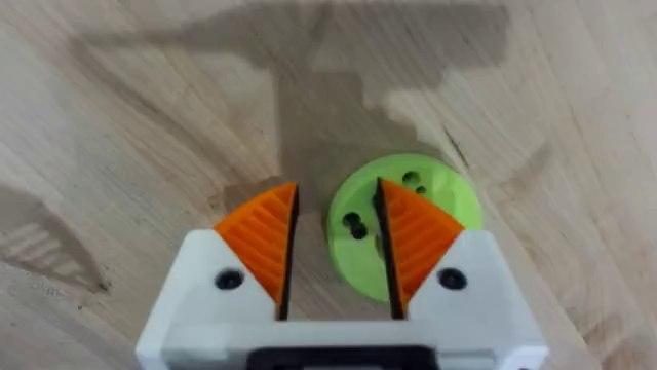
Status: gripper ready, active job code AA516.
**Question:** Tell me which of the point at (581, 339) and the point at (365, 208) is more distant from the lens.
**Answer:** The more distant is the point at (581, 339).

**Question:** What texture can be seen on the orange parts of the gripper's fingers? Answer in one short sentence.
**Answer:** The orange parts have a series of parallel ridges.

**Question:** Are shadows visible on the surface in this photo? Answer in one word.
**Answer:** Yes

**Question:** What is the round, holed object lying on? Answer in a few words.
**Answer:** A wooden surface

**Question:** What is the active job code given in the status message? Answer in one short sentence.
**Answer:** The active job code is AA516.

